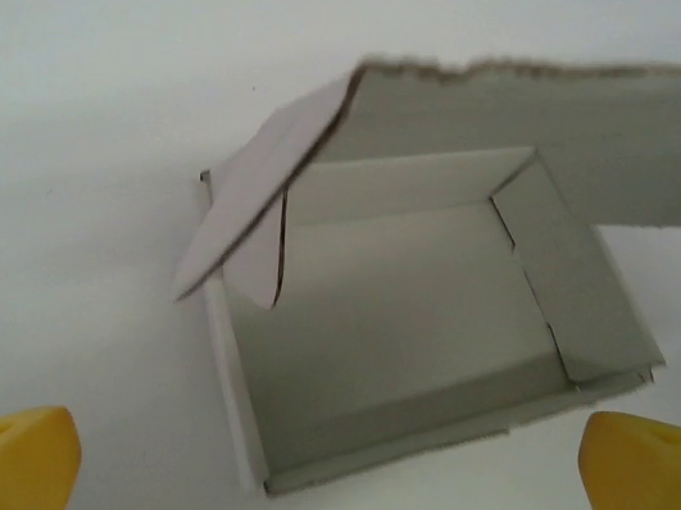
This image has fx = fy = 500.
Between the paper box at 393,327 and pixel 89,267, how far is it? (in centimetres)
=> 12.7 centimetres
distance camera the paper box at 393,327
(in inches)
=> 8.4 inches
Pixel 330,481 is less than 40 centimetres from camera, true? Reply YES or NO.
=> YES
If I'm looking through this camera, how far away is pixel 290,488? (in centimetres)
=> 17.5 centimetres
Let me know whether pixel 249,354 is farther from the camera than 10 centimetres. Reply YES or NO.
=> YES
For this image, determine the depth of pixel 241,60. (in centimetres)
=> 25.4 centimetres
